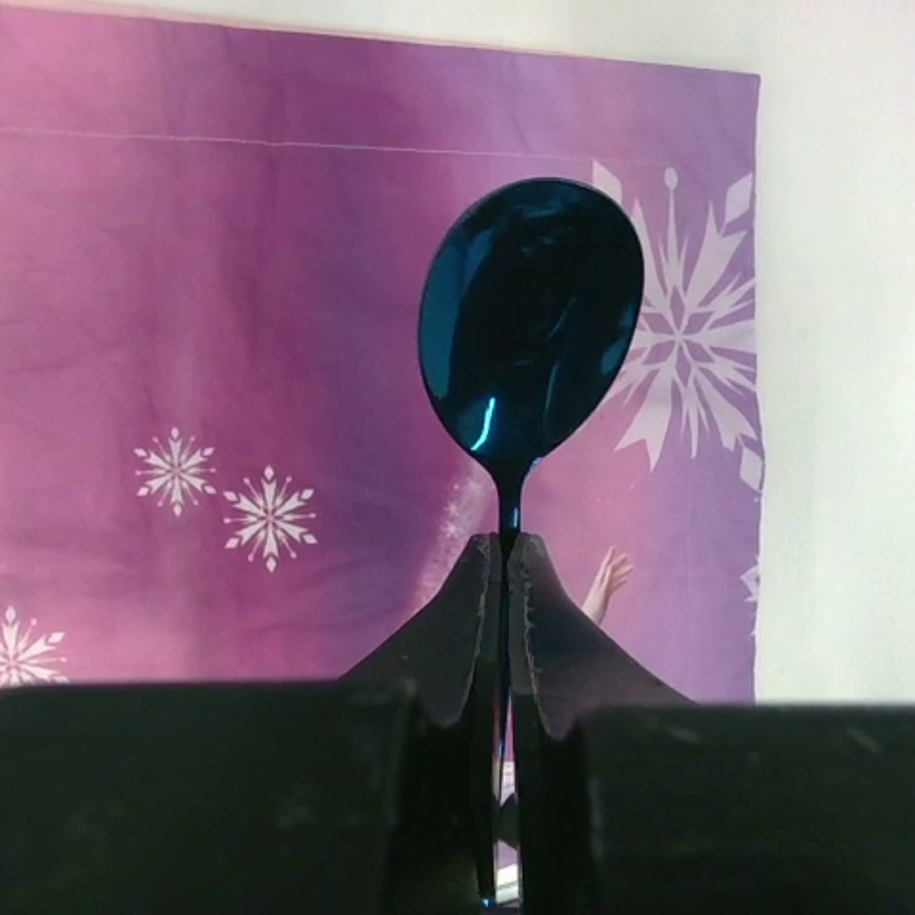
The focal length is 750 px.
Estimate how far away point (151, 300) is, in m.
0.31
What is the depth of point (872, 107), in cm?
42.0
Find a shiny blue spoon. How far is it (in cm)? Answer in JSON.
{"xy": [530, 315], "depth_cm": 13.5}
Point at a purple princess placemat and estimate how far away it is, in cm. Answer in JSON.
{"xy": [170, 286], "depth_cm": 31.2}
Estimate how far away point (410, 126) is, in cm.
33.8
